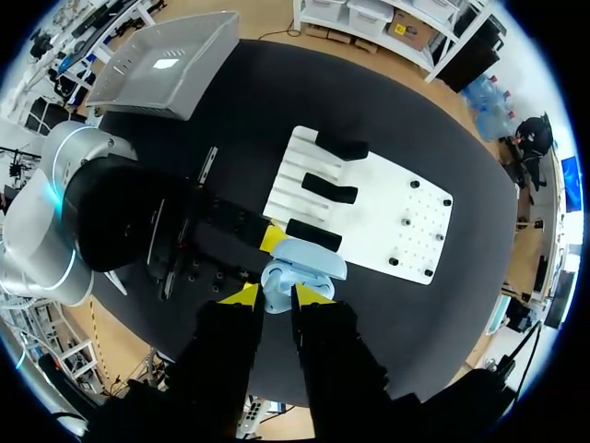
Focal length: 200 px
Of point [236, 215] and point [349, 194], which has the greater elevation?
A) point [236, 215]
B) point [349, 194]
A) point [236, 215]
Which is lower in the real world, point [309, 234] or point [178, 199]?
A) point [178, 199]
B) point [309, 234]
B) point [309, 234]
